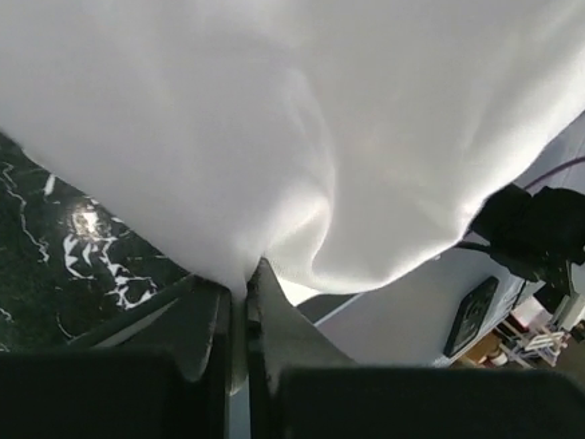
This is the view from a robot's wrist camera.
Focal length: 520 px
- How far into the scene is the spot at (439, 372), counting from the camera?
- 3.5 centimeters
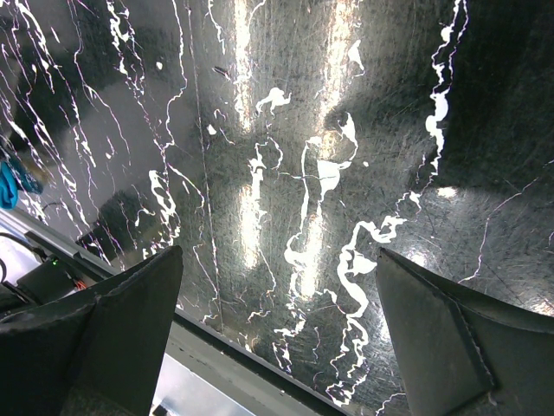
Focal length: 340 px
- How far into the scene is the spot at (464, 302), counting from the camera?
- 8.5 centimeters
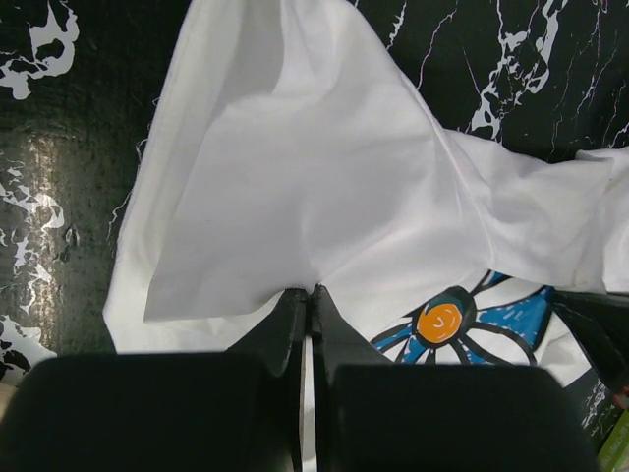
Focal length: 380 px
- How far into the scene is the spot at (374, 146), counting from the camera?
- 19.7 centimeters
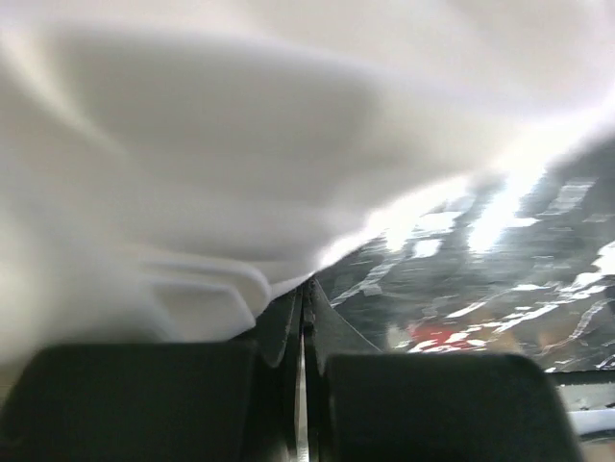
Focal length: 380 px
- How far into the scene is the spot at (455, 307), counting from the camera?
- 18.4 centimeters
